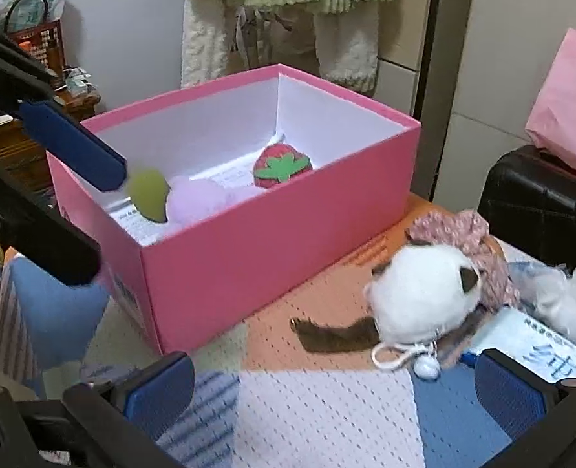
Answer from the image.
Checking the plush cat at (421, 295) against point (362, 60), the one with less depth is the plush cat at (421, 295).
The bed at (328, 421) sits 12.1 inches from the camera.
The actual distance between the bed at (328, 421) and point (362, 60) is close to 48.5 inches.
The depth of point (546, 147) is 35.0 inches.
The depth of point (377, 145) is 15.4 inches.
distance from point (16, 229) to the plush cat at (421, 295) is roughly 10.6 inches
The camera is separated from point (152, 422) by 4.1 inches.
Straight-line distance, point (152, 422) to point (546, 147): 39.2 inches.
